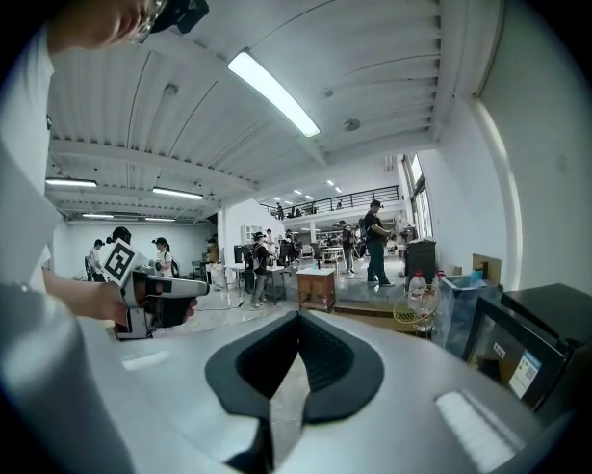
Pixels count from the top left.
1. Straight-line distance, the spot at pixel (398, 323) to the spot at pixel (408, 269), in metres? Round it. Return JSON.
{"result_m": 1.0}
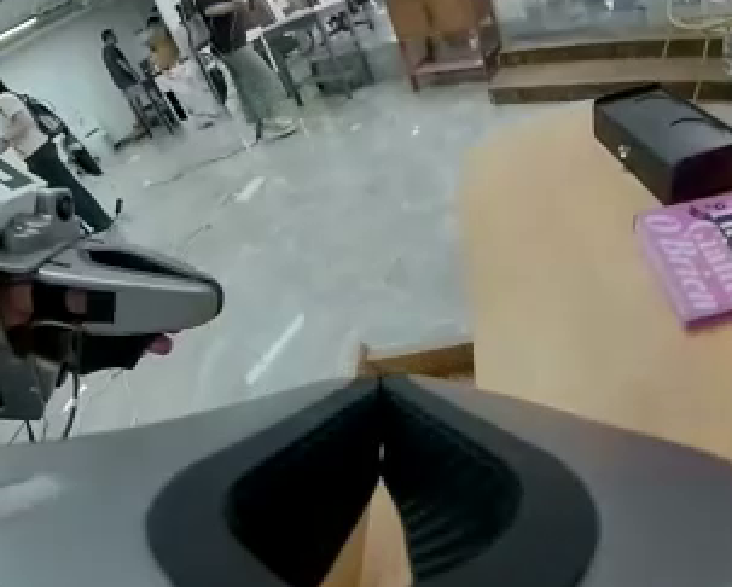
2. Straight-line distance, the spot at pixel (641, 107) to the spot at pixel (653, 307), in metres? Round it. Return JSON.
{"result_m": 0.4}
